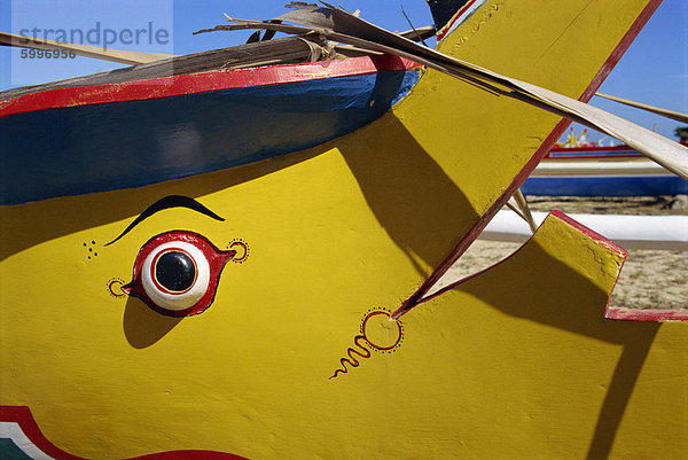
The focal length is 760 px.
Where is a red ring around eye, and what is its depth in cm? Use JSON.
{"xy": [171, 279], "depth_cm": 82.4}
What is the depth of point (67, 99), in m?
0.807
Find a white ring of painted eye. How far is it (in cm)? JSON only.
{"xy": [172, 296], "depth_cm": 82.6}
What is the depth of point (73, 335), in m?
0.877
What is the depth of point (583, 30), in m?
0.794
